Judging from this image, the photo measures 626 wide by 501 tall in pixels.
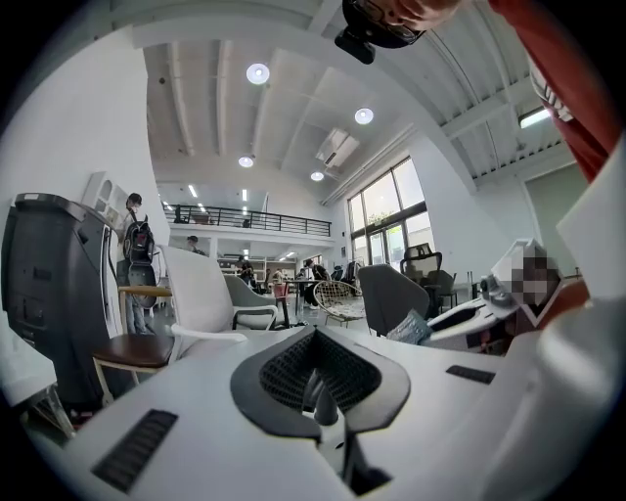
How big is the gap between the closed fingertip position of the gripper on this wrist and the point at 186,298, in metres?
0.64

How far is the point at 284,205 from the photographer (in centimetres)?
620.4

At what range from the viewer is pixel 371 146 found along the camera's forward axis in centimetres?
428.3

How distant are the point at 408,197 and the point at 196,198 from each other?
7841 mm

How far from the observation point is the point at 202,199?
16.645 ft

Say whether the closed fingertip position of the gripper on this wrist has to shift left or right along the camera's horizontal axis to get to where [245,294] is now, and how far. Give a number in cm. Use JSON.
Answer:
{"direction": "left", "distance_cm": 46.2}

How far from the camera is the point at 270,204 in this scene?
5933 millimetres

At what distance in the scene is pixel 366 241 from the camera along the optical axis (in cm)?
553.3

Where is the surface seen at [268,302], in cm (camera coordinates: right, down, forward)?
(-30.3, 32.2, 91.9)

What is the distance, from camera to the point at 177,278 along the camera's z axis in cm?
45.3

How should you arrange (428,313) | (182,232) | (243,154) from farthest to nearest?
(243,154) > (182,232) > (428,313)

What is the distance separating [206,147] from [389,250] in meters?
8.12

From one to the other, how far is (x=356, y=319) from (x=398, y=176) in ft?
16.30

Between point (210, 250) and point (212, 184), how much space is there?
8.750ft

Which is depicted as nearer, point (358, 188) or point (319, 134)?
point (319, 134)

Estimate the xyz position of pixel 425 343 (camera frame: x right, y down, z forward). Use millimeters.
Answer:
(140, 113, 142)

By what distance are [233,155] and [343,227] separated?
226.61 inches

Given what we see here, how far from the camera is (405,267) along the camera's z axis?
1632 mm

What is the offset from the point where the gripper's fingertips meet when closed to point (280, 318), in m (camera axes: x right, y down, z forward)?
(-0.278, 0.456, 0.981)

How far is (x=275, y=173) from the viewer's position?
5921 millimetres

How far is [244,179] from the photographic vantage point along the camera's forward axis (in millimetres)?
5370

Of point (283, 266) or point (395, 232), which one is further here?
point (283, 266)

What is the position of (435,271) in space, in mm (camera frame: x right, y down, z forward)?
(1216, 176, 1232)

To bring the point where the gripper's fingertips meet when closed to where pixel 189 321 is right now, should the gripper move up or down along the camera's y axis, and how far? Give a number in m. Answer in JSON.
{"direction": "down", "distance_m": 0.208}

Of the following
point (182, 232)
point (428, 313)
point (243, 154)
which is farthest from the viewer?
point (243, 154)

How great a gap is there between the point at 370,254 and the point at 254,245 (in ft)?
15.44
